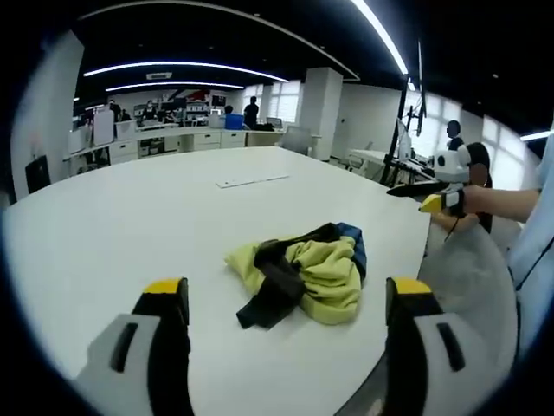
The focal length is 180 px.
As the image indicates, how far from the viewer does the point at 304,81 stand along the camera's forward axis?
4959 millimetres

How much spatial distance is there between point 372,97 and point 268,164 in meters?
5.08

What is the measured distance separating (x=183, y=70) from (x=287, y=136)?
484.2cm

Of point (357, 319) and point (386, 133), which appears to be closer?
point (357, 319)

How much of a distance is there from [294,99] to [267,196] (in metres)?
5.88

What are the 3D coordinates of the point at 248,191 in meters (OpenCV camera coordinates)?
(-0.116, -0.038, 0.564)

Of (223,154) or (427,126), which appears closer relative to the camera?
(223,154)

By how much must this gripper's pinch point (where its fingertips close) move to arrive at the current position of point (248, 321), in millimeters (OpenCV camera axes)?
(-44, 99, 70)

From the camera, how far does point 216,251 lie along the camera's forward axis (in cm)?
30.6

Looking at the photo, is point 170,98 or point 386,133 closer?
point 386,133

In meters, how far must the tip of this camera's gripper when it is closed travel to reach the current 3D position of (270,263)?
0.12

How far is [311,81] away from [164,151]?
427.6 centimetres

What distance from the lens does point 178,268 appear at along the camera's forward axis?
25.1cm

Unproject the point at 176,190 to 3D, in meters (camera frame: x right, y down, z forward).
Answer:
(-0.345, -0.041, 0.504)

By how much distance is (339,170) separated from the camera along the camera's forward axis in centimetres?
100.3

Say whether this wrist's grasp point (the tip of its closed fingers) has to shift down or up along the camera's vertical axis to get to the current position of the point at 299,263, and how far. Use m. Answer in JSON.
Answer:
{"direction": "down", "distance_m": 0.033}

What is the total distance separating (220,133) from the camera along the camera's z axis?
7.483 feet

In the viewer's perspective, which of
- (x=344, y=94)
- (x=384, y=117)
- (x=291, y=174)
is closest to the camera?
(x=291, y=174)

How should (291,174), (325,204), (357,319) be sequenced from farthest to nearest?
(291,174) → (325,204) → (357,319)

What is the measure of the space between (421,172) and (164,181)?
47.08 inches

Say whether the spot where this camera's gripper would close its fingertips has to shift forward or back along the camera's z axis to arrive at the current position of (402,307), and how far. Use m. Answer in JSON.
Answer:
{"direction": "back", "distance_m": 0.058}

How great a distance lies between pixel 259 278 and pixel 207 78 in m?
7.35

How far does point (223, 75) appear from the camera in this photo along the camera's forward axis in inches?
207.11

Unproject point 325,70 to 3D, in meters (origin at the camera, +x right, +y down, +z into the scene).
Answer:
(1.017, -3.374, 3.675)

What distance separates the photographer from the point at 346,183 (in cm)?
78.5

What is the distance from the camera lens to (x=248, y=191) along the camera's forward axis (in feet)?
1.83

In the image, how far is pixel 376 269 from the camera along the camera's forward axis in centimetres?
31.1
